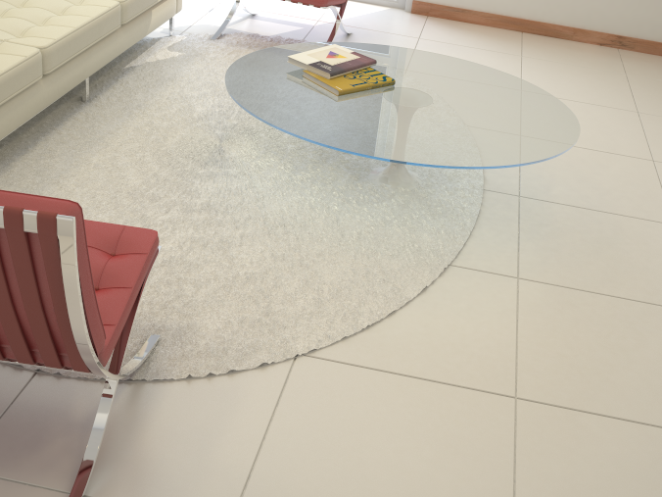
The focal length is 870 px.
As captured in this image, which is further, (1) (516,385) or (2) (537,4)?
(2) (537,4)

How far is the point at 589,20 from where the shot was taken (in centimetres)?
601

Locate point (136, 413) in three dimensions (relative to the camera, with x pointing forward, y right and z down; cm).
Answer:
(250, -54, 45)

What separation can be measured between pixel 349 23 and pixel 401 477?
409cm

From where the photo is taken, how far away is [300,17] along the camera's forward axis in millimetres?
5849

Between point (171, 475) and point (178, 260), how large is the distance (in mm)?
1003

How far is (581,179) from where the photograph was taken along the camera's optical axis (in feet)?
13.5

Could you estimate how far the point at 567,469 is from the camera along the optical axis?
247 centimetres

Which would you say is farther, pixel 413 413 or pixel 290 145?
pixel 290 145

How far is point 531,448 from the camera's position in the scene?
253 centimetres

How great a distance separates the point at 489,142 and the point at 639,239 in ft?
2.79

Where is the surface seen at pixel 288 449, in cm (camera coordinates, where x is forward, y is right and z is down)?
(244, -11, 55)

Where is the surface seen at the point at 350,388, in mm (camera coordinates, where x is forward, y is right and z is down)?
(2673, 60, 422)

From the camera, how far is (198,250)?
127 inches

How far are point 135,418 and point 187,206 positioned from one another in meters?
1.18

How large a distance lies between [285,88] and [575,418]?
70.5 inches

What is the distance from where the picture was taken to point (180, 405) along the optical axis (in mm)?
2546

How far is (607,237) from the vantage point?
3.64 m

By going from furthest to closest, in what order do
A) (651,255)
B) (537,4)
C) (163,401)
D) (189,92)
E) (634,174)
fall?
1. (537,4)
2. (189,92)
3. (634,174)
4. (651,255)
5. (163,401)

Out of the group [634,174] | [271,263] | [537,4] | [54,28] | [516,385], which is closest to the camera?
[516,385]

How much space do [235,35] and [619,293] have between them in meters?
3.07

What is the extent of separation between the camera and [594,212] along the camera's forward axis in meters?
3.83

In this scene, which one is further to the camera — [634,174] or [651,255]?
[634,174]
